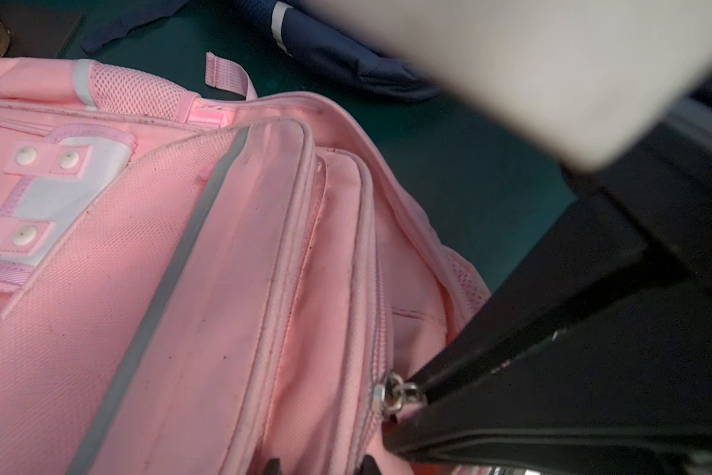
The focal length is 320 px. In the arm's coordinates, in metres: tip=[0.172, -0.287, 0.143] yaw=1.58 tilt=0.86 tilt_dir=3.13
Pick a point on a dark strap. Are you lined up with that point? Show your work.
Dark strap: pixel (156, 11)
Spot straight below the gripper: (322, 445)
Error right in the picture ≈ -0.167 m
Error up in the picture ≈ 0.362 m
Picture right, in the arm's axes = (cos(yaw), sin(yaw)) = (cos(1.58), sin(1.58)) = (-0.009, 1.000)
Picture up, in the arm's axes = (-sin(yaw), cos(yaw)) = (-1.000, -0.009)
Move = error right * picture right + error up * picture up = -0.167 * (-0.009, 1.000) + 0.362 * (-1.000, -0.009) = (-0.360, -0.170) m
New position = tip + move = (0.172, -0.287) + (-0.360, -0.170) = (-0.188, -0.457) m
Distance to move = sqrt((-0.360)^2 + (-0.170)^2) = 0.398 m
Lined up (within 0.02 m)? 0.398 >= 0.02, so no
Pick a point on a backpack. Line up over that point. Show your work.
Backpack: pixel (159, 273)
Spot straight below the gripper: (322, 445)
Error right in the picture ≈ -0.068 m
Error up in the picture ≈ 0.060 m
Picture right, in the arm's axes = (cos(yaw), sin(yaw)) = (cos(1.58), sin(1.58)) = (-0.009, 1.000)
Picture up, in the arm's axes = (-sin(yaw), cos(yaw)) = (-1.000, -0.009)
Move = error right * picture right + error up * picture up = -0.068 * (-0.009, 1.000) + 0.060 * (-1.000, -0.009) = (-0.059, -0.069) m
New position = tip + move = (0.172, -0.287) + (-0.059, -0.069) = (0.113, -0.356) m
Distance to move = sqrt((-0.059)^2 + (-0.069)^2) = 0.091 m
Already lined up (within 0.02 m)? 0.091 >= 0.02, so no
